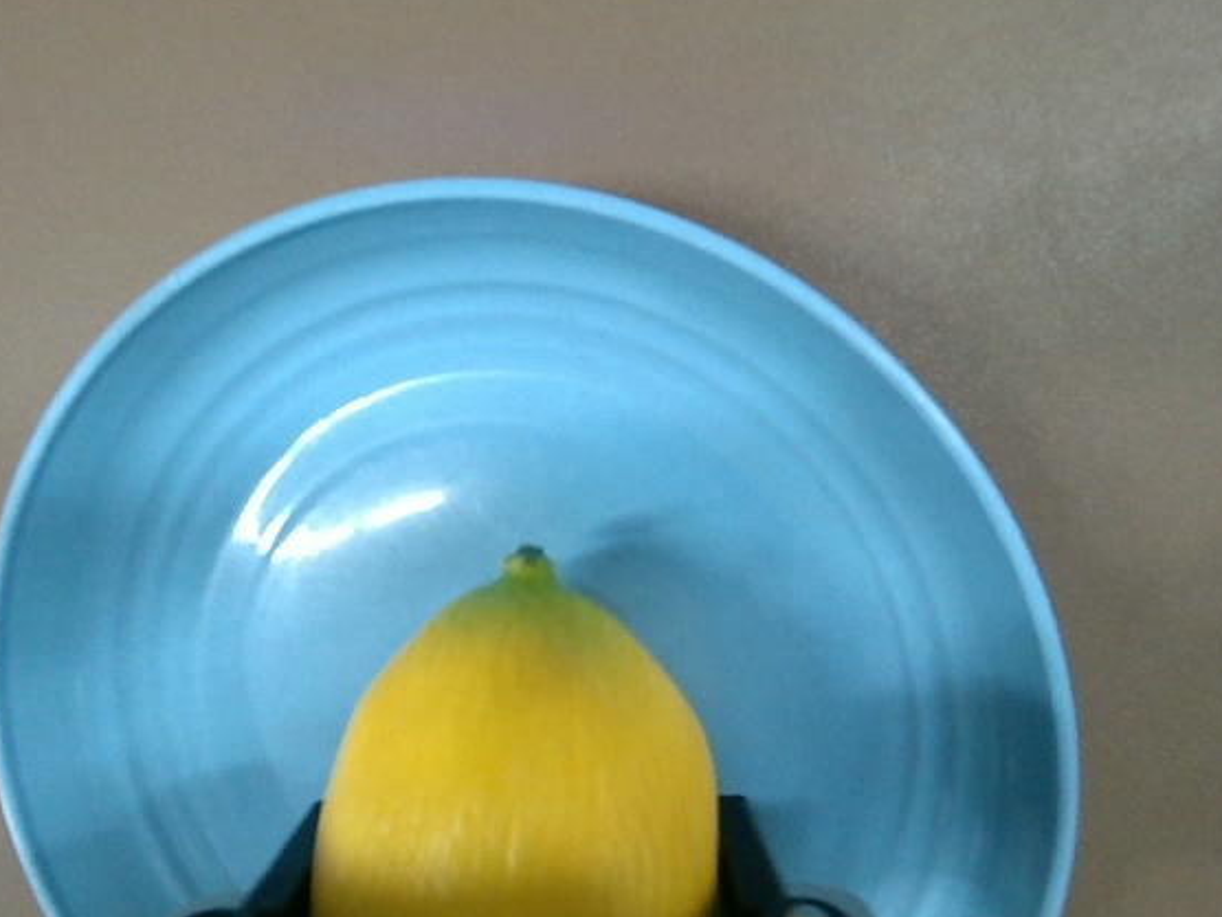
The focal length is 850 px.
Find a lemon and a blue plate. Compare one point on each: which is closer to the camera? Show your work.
Lemon: pixel (517, 854), depth ≈ 10.3 cm
Blue plate: pixel (398, 383), depth ≈ 15.5 cm
Comparison: 10.3 < 15.5
Answer: lemon
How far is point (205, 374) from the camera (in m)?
0.153
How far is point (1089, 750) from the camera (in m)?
0.151
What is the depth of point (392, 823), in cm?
10.8
